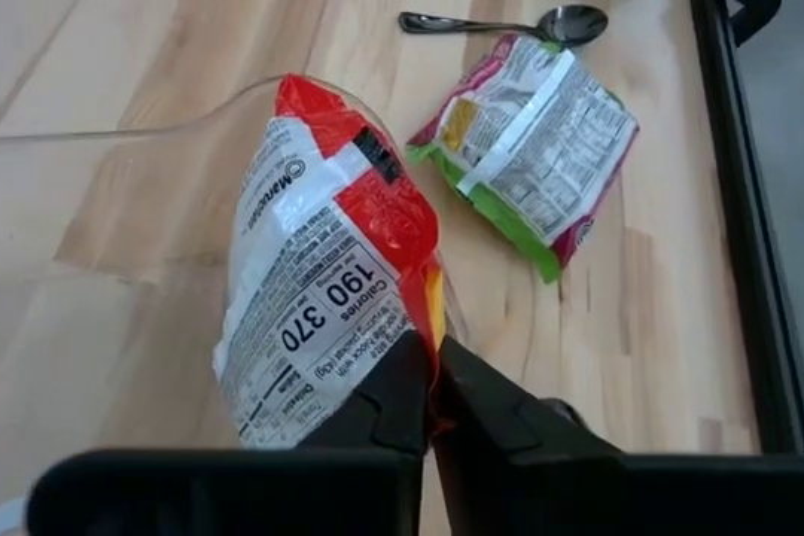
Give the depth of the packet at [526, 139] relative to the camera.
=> ~25.7 cm.
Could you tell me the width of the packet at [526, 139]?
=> ~11.0 cm.
